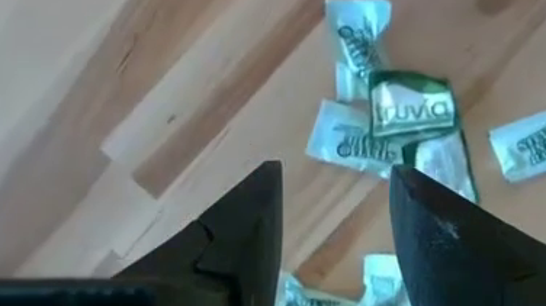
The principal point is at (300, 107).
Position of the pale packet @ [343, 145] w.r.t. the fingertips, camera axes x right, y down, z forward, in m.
(0.015, 0.003, 0.162)
